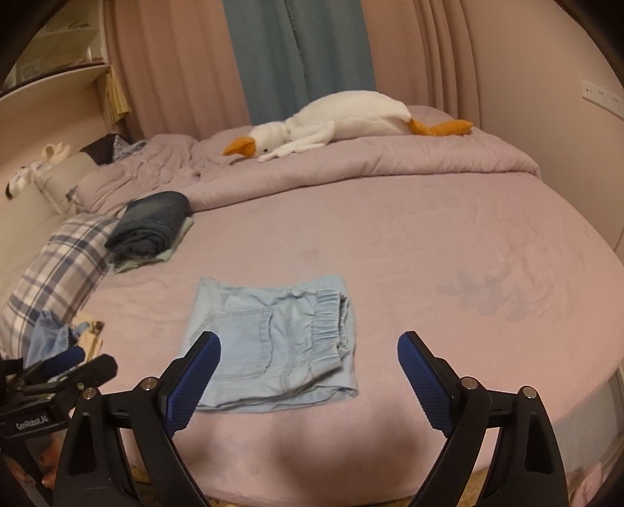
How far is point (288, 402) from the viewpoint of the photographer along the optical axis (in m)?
0.245

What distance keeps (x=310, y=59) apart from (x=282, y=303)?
1382mm

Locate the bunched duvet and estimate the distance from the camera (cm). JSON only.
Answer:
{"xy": [351, 164], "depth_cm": 62.0}

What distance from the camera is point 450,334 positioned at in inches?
10.37

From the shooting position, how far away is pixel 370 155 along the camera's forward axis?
614 mm

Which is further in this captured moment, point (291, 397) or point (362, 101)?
point (362, 101)

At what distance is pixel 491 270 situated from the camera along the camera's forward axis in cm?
31.6

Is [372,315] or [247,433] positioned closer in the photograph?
[247,433]

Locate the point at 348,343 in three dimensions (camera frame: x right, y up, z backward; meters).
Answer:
(0.046, -0.092, -0.287)

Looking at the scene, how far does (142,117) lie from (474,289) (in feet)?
6.321

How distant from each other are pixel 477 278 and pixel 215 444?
16.90 inches

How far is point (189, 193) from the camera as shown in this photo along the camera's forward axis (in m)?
0.669

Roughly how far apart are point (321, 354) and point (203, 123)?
158.1 centimetres

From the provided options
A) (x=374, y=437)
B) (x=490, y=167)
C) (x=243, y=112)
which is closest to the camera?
(x=374, y=437)

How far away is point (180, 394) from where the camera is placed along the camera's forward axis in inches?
2.69

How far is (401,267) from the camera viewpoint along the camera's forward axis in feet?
1.205

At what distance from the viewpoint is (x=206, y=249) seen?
21.02 inches

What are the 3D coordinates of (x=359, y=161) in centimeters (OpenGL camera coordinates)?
(13.6, 29.5, -61.6)
